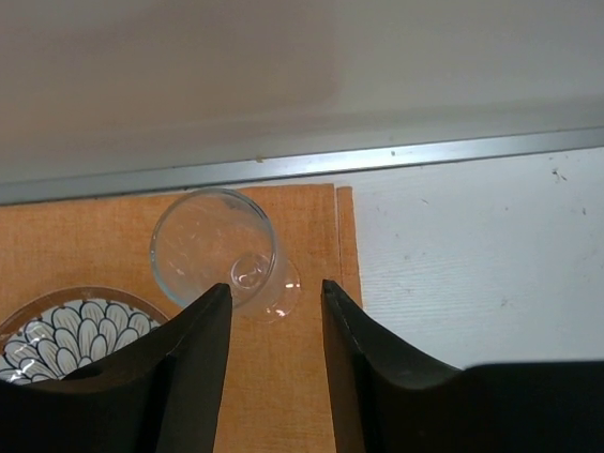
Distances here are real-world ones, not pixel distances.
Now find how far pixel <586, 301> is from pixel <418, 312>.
The actual distance between pixel <418, 312> and pixel <586, 301> is close to 15.6 cm.
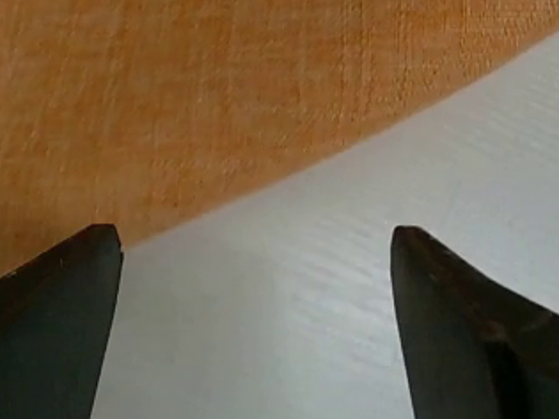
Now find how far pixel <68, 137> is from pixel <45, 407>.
The actual distance between pixel <45, 407> and pixel <68, 137> is close to 12.0 cm.
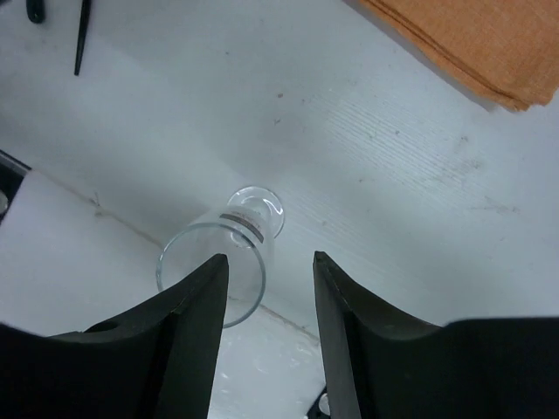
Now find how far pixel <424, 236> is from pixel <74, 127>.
The actual distance between pixel <74, 127> and pixel <424, 236> is close to 39.5 cm.
